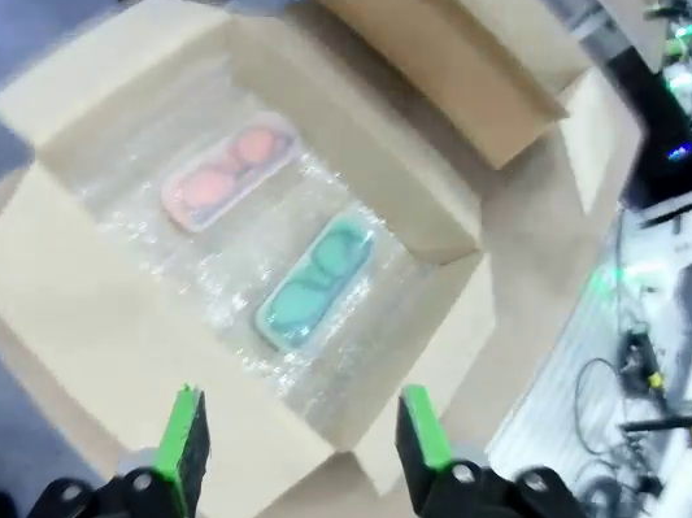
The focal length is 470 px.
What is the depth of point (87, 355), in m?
0.362
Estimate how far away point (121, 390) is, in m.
0.361
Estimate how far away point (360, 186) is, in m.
0.529
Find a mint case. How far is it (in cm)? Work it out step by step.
Location: (318, 282)
Endpoints: (295, 265), (336, 299)
Size in pixels = √((336 - 295)² + (299 - 265)²) = 53 px
True size ≈ 5.5 cm
Distance = focal length × true size / size in pixels = 470 × 5.5 / 53 = 48.8 cm
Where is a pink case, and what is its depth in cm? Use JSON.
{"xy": [227, 177], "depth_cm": 48.9}
